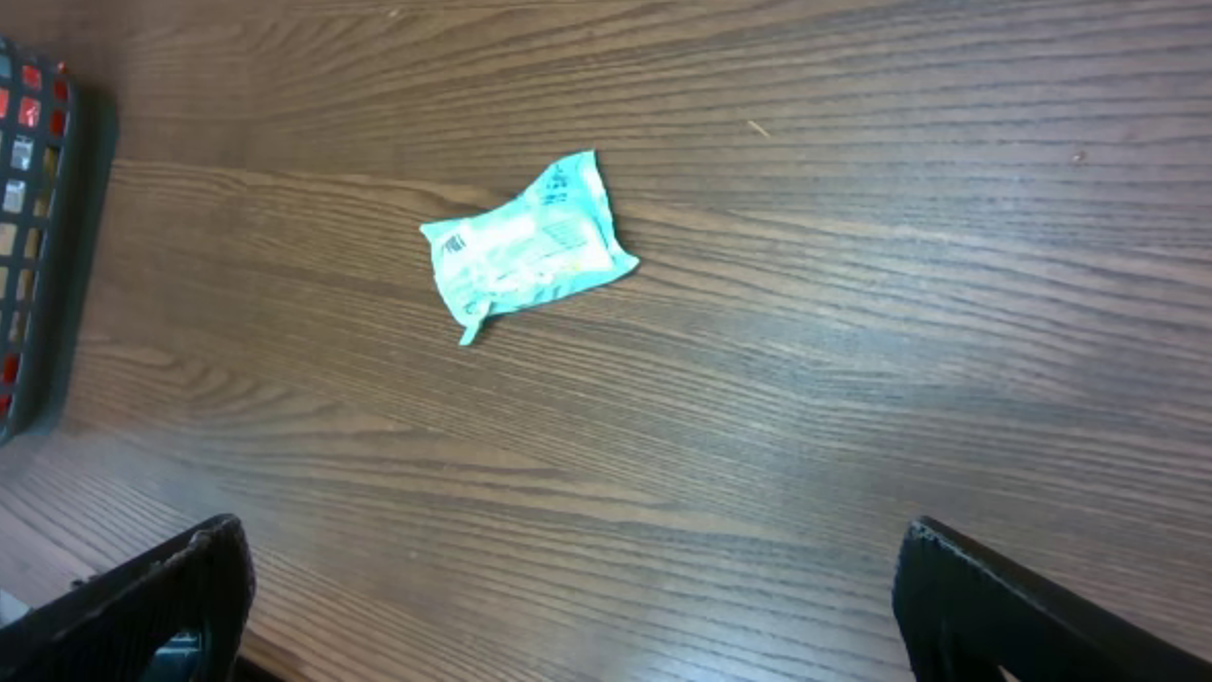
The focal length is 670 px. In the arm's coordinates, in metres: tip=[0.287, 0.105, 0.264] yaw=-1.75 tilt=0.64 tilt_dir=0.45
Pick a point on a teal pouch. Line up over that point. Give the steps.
Teal pouch: pixel (522, 253)
Going straight down, the gripper lands at: (786, 415)
Error right in the picture ≈ -0.138 m
Error up in the picture ≈ 0.088 m
Picture right, in the arm's axes = (cos(yaw), sin(yaw)) = (cos(-1.75), sin(-1.75)) = (-0.178, -0.984)
Picture up, in the arm's axes = (-sin(yaw), cos(yaw)) = (0.984, -0.178)
Move = error right × picture right + error up × picture up = -0.138 × (-0.178, -0.984) + 0.088 × (0.984, -0.178) = (0.111, 0.120) m
Target = tip + move = (0.287, 0.105) + (0.111, 0.120) = (0.398, 0.225) m
Length of the move = √(0.111² + 0.120²) = 0.163 m
Lined up already (within 0.02 m)? 0.163 ≥ 0.02, so no
